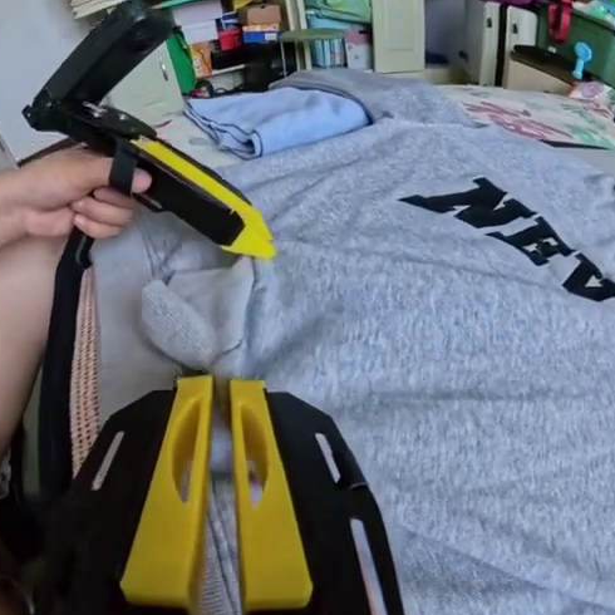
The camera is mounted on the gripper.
### Estimate the camera's range to the surface at (205, 241). Use mm.
321 mm

### More than 300 mm between the camera and the surface at (492, 580)?
no

### What is the Euclidean distance between the surface at (119, 532) and the surface at (353, 210) (mm)?
333 mm

